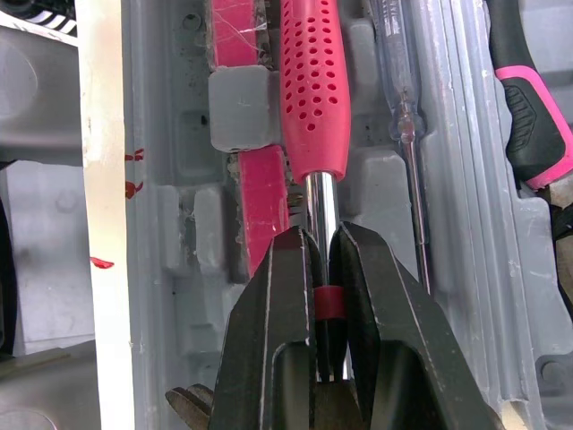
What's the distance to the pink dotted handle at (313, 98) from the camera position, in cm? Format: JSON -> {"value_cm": 10.3}
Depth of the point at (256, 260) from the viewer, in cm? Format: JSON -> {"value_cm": 11.9}
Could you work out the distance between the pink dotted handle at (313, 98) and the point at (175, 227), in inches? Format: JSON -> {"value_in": 2.6}
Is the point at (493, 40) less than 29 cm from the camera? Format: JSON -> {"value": true}
